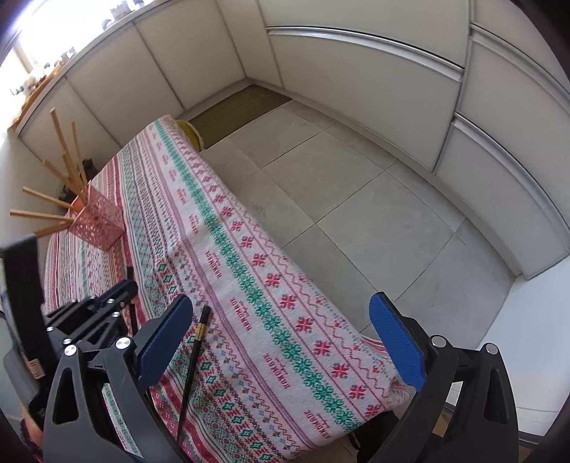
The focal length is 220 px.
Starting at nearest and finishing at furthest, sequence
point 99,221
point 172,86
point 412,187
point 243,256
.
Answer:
point 243,256 → point 99,221 → point 412,187 → point 172,86

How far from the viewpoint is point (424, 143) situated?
1.452ft

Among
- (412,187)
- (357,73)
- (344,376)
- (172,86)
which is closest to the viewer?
(344,376)

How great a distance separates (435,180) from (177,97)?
3.984 ft

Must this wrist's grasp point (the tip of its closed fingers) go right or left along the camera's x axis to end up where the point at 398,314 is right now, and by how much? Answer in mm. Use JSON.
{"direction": "right", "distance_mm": 52}

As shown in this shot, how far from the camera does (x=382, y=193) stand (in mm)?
593

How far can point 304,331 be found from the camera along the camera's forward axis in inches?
7.59

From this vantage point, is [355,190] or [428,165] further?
[355,190]

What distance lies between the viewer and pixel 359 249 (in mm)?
539

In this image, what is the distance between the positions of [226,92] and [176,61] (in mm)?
374

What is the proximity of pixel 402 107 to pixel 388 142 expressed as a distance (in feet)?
0.493

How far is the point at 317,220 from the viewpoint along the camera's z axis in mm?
605

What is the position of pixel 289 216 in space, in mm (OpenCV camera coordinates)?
(24, -55, 632)

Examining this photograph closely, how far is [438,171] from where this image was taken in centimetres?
45.7

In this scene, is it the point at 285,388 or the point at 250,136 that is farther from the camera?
the point at 250,136

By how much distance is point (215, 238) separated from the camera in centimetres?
26.8

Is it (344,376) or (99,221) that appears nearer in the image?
(344,376)

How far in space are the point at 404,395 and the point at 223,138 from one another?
104.2 cm

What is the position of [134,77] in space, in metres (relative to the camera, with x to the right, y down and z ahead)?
(-0.704, -0.764, 0.665)

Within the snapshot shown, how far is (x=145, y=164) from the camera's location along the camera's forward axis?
0.407 metres

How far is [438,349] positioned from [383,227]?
0.542 metres

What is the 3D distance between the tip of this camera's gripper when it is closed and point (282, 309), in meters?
0.086

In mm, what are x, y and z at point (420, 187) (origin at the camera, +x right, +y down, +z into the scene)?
(433, -151, 572)

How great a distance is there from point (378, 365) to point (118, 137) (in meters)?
1.327

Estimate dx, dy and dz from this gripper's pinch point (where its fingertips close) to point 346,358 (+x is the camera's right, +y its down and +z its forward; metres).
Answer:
(0.059, 0.076, 0.043)

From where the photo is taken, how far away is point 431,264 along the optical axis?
1.547 ft

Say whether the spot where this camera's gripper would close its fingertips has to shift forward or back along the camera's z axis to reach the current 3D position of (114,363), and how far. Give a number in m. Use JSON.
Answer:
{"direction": "back", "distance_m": 0.079}
